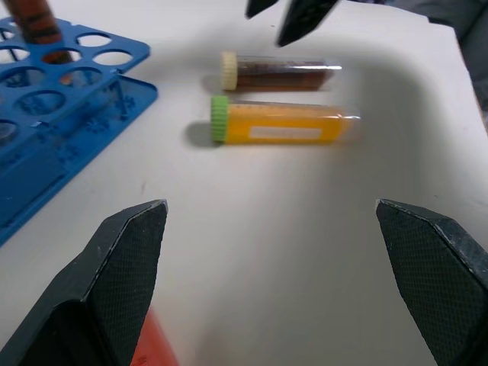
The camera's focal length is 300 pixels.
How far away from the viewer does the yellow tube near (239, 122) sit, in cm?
22.9 cm
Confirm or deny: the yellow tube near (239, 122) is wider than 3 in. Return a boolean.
false
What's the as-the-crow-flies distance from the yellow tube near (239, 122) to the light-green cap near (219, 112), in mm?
18 mm
